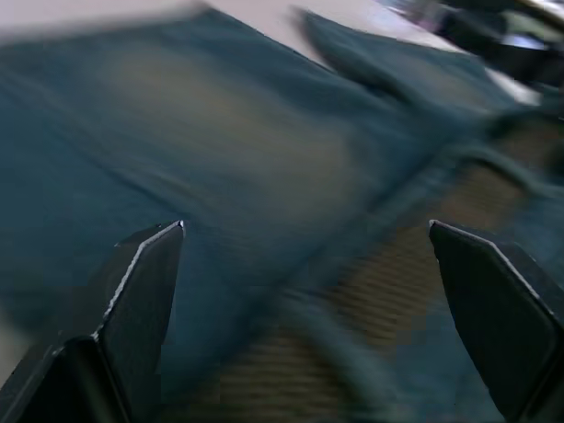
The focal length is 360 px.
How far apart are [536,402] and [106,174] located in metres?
0.155

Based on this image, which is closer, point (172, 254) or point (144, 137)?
point (172, 254)

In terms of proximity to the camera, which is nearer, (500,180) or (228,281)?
(228,281)

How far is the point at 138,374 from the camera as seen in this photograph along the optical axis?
0.068m

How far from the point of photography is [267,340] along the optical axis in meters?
0.118

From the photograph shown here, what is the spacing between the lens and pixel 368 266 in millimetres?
151

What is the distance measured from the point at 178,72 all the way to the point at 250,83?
0.047 metres

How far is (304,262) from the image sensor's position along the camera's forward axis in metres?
0.147

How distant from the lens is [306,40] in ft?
1.124

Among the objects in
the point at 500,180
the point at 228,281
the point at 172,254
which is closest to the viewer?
the point at 172,254

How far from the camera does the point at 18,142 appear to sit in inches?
5.76

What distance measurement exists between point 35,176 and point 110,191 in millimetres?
28

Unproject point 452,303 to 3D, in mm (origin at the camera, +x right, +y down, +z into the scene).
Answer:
(43, 23, 92)

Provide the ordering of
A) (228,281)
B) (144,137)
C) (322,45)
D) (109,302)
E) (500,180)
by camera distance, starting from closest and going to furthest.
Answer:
(109,302) < (228,281) < (144,137) < (500,180) < (322,45)

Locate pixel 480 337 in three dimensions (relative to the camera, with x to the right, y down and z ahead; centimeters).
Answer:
(4.3, 2.7, 7.9)

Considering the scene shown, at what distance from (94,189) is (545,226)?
23.5 centimetres

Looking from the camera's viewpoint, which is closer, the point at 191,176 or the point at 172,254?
the point at 172,254

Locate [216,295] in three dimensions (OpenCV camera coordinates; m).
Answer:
(-0.023, 0.029, 0.127)

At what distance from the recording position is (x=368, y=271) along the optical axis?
0.149 meters

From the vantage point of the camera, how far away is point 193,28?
26.3 centimetres

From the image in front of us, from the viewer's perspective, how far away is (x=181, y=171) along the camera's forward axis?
6.48 inches

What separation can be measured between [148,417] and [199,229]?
8.2 cm
